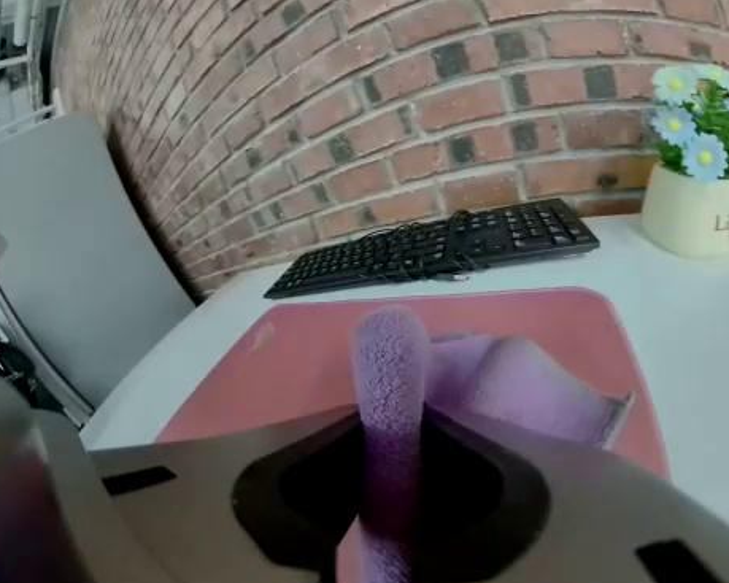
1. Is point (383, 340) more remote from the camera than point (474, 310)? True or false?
False
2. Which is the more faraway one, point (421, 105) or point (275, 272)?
Point (275, 272)
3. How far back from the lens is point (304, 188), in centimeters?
41.3 cm
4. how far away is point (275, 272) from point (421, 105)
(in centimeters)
41.3 cm
